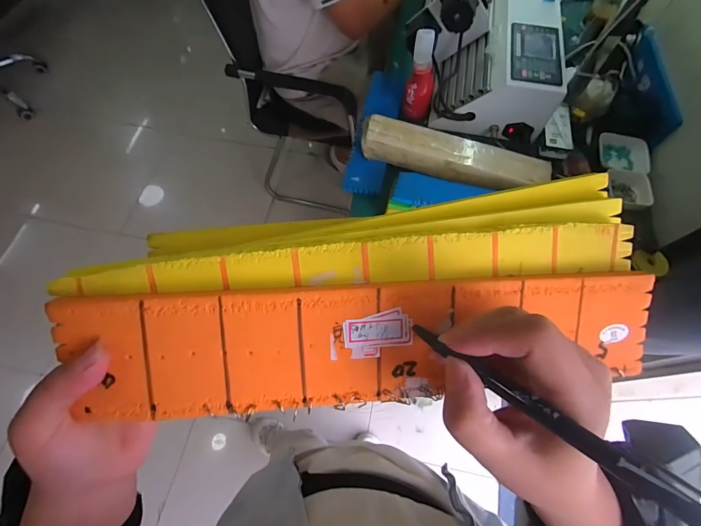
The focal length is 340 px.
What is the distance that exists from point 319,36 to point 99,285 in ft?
3.326

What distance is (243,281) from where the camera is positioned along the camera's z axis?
0.196 metres

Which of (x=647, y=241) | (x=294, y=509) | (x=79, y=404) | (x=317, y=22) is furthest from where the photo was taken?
(x=317, y=22)

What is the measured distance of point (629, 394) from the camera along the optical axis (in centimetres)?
92.9

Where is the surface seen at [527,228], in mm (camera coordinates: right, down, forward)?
(110, -21, 214)

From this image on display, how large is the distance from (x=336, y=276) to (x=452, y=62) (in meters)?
0.787

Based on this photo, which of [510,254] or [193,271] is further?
[510,254]

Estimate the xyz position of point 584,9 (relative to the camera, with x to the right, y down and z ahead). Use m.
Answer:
(0.693, -0.751, 1.017)

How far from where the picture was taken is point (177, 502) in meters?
1.143

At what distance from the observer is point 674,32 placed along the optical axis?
87.1 centimetres

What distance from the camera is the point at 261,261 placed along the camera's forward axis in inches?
7.67

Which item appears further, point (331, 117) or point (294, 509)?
point (331, 117)

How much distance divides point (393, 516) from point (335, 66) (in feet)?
3.545

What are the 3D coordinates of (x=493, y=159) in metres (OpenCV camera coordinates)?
(0.283, -0.204, 0.681)

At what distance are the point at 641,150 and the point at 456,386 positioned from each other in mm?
900

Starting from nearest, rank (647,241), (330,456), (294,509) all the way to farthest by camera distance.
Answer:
(294,509)
(330,456)
(647,241)

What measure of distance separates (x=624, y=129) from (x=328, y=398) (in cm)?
105.1

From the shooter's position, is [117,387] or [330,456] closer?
[117,387]

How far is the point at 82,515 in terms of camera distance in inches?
8.04

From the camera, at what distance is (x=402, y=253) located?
204mm

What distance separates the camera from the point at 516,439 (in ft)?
0.494

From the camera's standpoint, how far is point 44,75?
185.7cm

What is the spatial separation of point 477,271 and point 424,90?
0.643 metres
